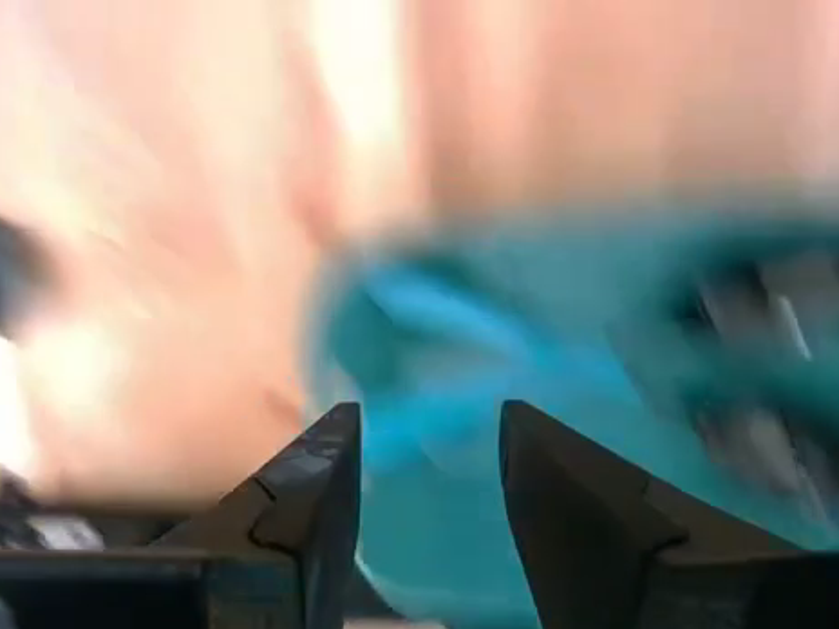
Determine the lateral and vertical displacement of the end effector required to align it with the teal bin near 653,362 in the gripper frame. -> The gripper should go 11.6 centimeters right and 4.6 centimeters down.
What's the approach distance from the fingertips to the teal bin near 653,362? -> The teal bin near 653,362: 14.2 centimeters.
